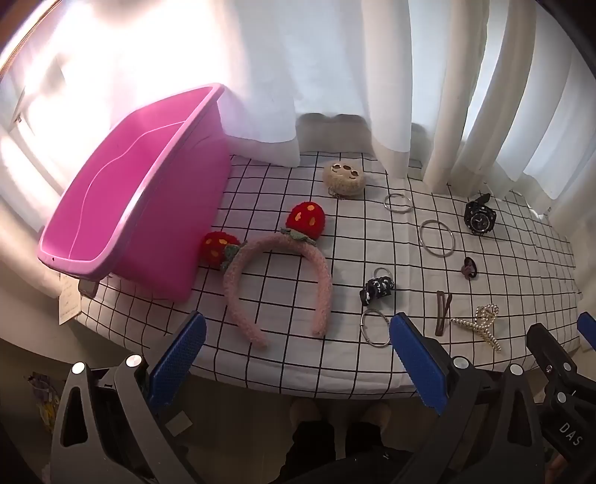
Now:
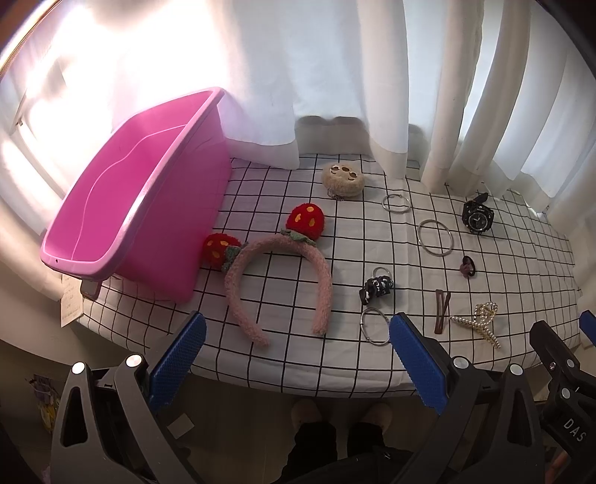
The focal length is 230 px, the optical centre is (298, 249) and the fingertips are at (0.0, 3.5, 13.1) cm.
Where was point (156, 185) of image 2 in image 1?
[153, 182]
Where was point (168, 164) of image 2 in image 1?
[166, 161]
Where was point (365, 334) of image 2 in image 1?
[365, 336]
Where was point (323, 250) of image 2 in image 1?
[324, 249]
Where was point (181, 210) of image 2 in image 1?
[179, 206]
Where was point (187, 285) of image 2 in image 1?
[185, 283]
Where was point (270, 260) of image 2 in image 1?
[270, 260]
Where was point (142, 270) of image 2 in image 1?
[137, 267]
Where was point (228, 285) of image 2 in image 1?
[227, 284]
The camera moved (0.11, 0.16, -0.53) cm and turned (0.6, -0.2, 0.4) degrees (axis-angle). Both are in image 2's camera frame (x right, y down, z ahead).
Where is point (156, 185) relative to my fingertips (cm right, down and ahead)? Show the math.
Match in image 1: (153, 182)
Lens distortion: too large to triangulate
Estimated depth ~ 18.8 cm
Right of the camera ~ -13.9 cm
Down from the camera ~ -6.3 cm
Offset = (right, down, depth) - fingertips = (-13.9, -6.3, 18.8) - (0.0, 3.5, 13.1) = (-13.9, -9.8, 5.7) cm
Would the fingertips close on that exact spot? no
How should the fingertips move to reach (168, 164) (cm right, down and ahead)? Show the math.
Match in image 1: (166, 161)
Lens distortion: too large to triangulate
Estimated depth ~ 20.1 cm
Right of the camera ~ -13.5 cm
Down from the camera ~ -8.9 cm
Offset = (right, down, depth) - fingertips = (-13.5, -8.9, 20.1) - (0.0, 3.5, 13.1) = (-13.5, -12.4, 7.0) cm
Would the fingertips close on that exact spot? no
